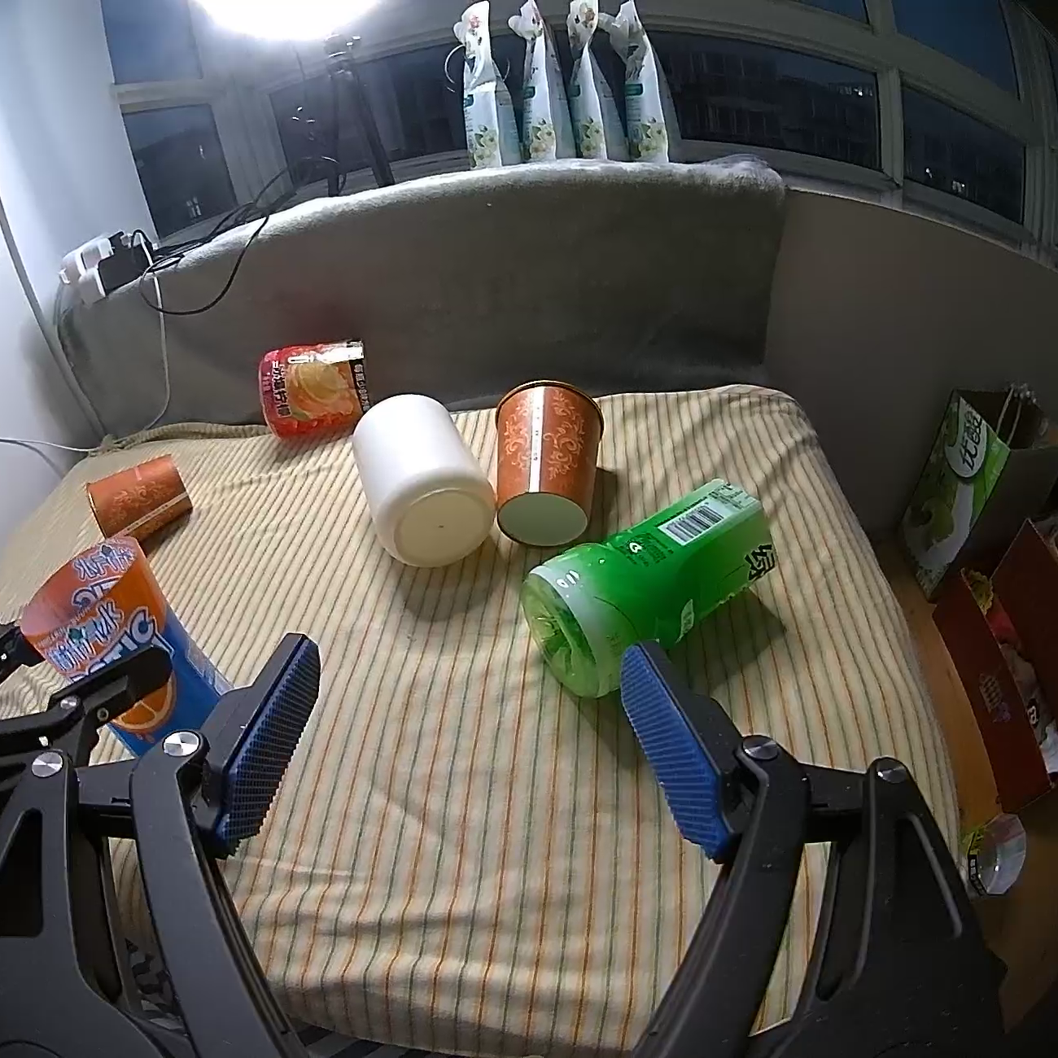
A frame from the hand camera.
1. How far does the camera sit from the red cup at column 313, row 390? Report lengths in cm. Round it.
I'd estimate 41 cm.
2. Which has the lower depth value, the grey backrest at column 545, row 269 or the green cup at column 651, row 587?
The green cup, by the look of it.
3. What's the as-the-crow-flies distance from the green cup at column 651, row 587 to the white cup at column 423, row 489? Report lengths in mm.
Straight line: 127 mm.
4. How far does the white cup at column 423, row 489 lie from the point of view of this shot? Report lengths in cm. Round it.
About 26 cm from the camera.
